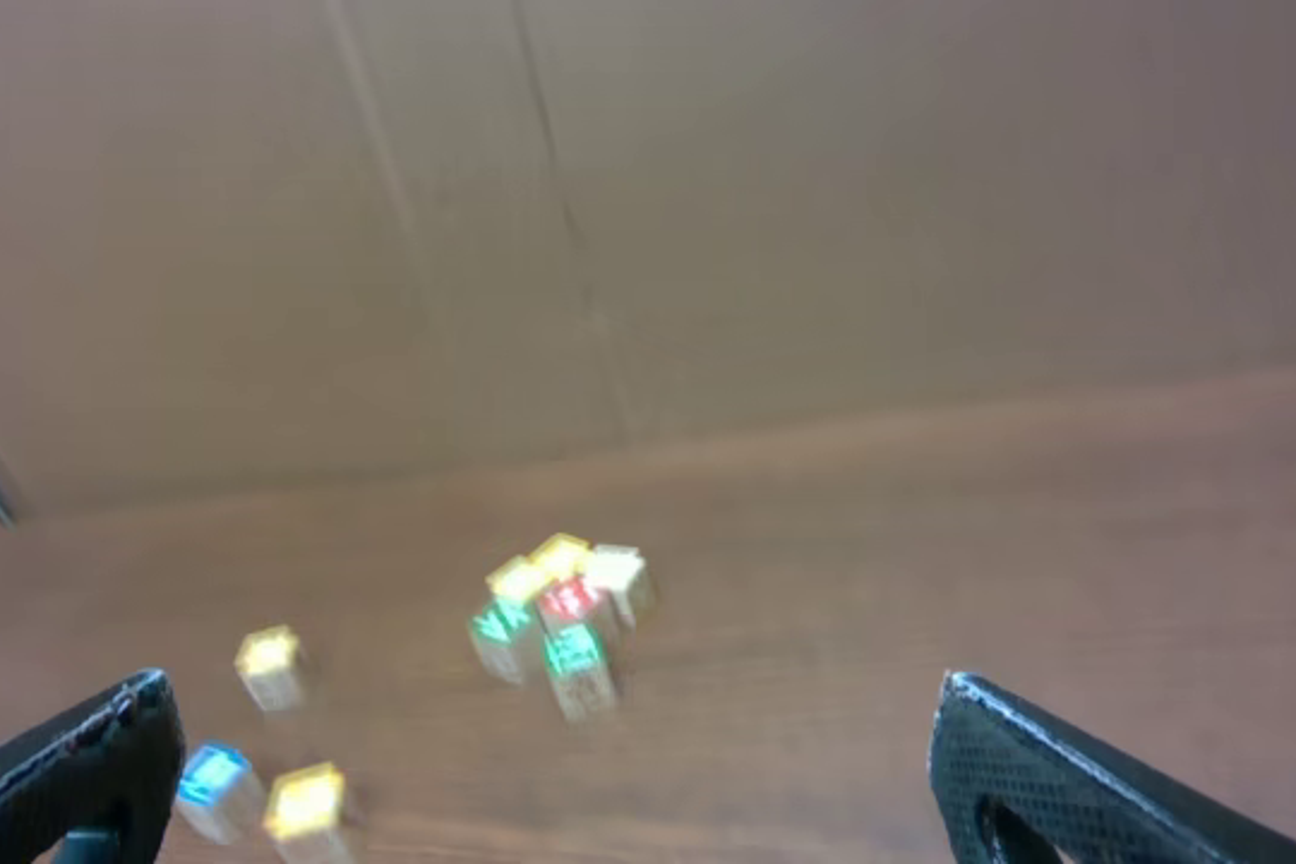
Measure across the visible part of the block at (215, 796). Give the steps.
Actual size: about 4.1 cm
Endpoints: (191, 821), (248, 763)
Apparent size = sqrt((248 - 191)^2 + (821 - 763)^2) = 81 px
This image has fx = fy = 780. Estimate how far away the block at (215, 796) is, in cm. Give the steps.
Distance from the camera = focal length * actual size / apparent size = 780 * 4.1 / 81 = 39.5 cm
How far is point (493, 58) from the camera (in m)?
0.556
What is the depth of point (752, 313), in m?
0.591
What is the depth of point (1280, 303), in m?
0.500
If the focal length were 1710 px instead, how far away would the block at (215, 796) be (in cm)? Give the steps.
Distance from the camera = focal length * actual size / apparent size = 1710 * 4.1 / 81 = 86.6 cm
